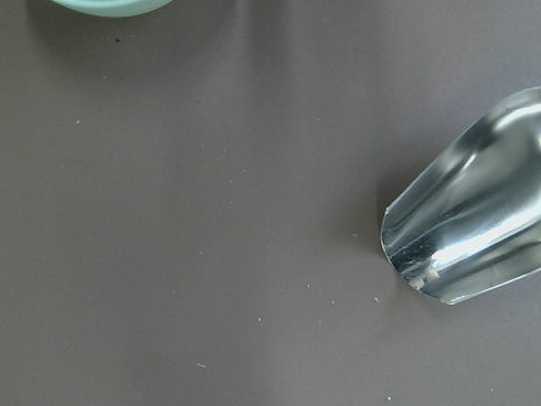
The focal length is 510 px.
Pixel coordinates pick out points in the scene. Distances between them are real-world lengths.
**Calculate the distance from the point at [208, 274] to the point at [299, 291]. Roughly is fine.**
Around 6 cm

**How far away from the viewer does the point at [208, 274] sit? Roughly is fine.**
Around 33 cm

**Could you estimate how far the point at [340, 75] is from the camera? Roughly is fine.**
Around 33 cm

**How far is the point at [3, 67] from the point at [314, 120]? Roughly is fine.**
Around 20 cm

**depth of the point at [314, 120]
Roughly is fine.**
Around 33 cm

**How distant is the point at [309, 62] from the point at [340, 75]? Roughly is fine.**
Around 2 cm

**Depth to the point at [309, 62], please. Roughly is fine.**
Around 33 cm

